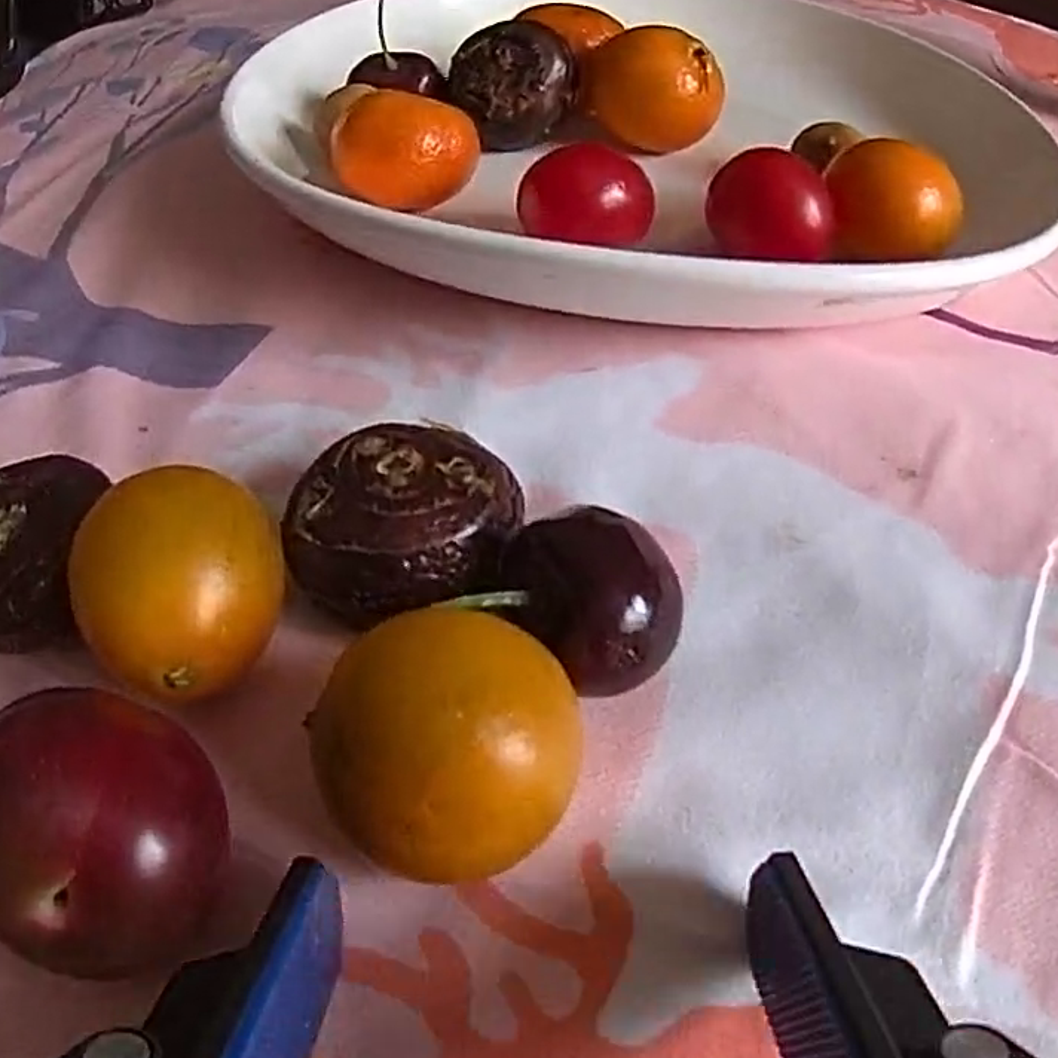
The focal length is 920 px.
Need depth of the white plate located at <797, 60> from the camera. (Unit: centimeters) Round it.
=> Relative to the camera, the white plate located at <797, 60> sits at a depth of 29 cm.
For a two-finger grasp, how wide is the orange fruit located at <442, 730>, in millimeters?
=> The orange fruit located at <442, 730> is approximately 35 mm in width.
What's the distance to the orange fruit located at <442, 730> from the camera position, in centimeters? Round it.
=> The orange fruit located at <442, 730> appears at a camera distance of 11 cm.
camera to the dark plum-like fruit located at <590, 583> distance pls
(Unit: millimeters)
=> The dark plum-like fruit located at <590, 583> sits 134 mm from the camera.
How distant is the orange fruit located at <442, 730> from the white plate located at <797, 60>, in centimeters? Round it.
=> The direct distance between the white plate located at <797, 60> and the orange fruit located at <442, 730> works out to 32 cm.
